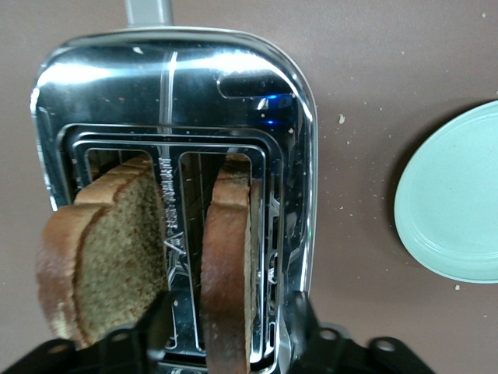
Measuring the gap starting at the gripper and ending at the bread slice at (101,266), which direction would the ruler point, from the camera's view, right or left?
left
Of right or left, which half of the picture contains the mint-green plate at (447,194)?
right
